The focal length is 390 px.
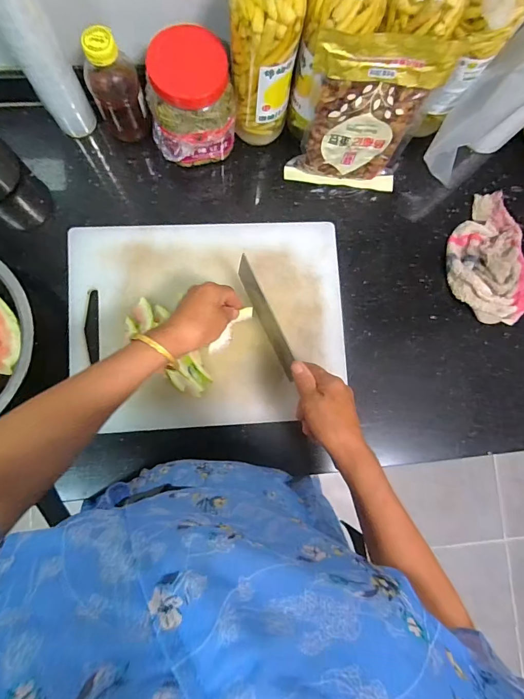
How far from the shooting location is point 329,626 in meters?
0.165

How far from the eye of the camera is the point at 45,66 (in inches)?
18.88

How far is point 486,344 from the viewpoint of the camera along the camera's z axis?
0.606 metres

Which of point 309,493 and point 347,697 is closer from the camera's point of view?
point 347,697

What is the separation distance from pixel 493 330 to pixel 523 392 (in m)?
0.105

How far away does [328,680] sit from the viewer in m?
0.150

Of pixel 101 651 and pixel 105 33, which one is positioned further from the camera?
pixel 105 33

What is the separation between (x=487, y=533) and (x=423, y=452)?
3.699 feet

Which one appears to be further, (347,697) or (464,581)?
(464,581)

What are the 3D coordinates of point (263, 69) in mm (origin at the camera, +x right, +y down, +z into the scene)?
(2, -333, 461)

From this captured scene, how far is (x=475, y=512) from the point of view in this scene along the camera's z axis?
138.3 cm

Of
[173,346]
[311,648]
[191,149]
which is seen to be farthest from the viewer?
[191,149]

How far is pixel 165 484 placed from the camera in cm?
40.0

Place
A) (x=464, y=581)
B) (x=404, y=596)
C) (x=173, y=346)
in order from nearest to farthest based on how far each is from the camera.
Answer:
(x=404, y=596), (x=173, y=346), (x=464, y=581)

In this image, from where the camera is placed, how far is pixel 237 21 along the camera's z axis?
417 mm

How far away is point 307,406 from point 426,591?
19.9 centimetres

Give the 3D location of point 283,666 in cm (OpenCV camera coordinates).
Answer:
(0.8, 12.1, 14.7)

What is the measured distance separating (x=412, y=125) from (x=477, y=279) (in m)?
0.241

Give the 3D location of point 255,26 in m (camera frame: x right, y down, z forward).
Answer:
(-0.007, -0.343, 0.411)

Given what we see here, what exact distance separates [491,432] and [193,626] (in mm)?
575

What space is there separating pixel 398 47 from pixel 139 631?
22.47 inches

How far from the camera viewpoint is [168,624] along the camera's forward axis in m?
0.152

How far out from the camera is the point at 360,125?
1.691 feet
